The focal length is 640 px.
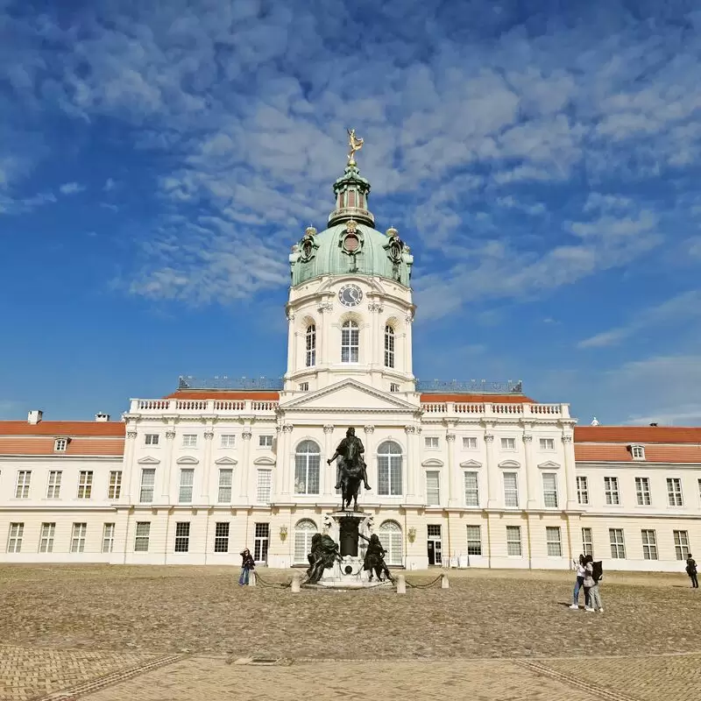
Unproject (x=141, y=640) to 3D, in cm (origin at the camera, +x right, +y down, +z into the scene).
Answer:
(-464, 643, 1427)

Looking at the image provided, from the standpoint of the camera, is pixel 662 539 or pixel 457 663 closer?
pixel 457 663

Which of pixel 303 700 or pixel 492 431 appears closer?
pixel 303 700

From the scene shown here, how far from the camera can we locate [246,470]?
53125 mm

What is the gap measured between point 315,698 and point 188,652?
173 inches

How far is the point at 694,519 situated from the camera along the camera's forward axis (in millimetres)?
52250

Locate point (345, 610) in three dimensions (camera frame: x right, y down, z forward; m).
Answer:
(-0.15, 8.13, 20.11)

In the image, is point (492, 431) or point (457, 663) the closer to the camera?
point (457, 663)

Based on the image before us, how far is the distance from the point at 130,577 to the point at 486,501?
29.1 meters

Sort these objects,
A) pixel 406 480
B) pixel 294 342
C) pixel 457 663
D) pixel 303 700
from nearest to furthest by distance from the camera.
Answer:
pixel 303 700 → pixel 457 663 → pixel 406 480 → pixel 294 342

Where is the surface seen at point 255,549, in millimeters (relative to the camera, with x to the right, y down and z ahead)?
(-7564, 15861, 51156)

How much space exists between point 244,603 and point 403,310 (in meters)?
39.0

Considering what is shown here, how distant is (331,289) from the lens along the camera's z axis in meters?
56.2

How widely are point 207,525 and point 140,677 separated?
4266cm

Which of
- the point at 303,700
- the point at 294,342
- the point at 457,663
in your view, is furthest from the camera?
the point at 294,342

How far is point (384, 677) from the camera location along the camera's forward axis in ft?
35.9

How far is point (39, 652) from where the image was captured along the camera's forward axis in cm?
1260

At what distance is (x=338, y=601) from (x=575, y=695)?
13644 mm

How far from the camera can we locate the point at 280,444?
164ft

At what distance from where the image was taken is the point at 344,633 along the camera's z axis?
15.7m

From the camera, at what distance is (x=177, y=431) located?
54.1 m

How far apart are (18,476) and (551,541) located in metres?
44.5

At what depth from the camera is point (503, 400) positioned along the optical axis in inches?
2427
